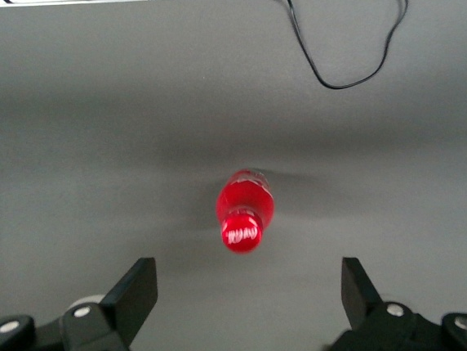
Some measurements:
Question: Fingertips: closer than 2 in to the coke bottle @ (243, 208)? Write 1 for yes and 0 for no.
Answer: 0

